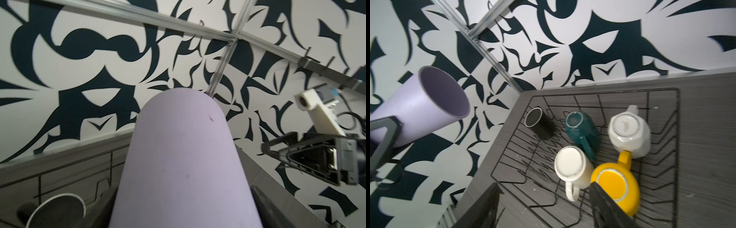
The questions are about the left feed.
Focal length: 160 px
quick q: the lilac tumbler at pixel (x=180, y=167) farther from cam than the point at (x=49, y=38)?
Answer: nope
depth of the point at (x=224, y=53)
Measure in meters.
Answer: I'd say 0.855 meters.
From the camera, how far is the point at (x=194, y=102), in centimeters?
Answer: The depth is 11.6 centimeters.
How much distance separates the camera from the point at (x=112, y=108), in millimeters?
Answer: It's about 588 millimeters away.
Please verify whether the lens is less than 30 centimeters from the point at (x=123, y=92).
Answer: nope
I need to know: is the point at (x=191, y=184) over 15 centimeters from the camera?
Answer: nope
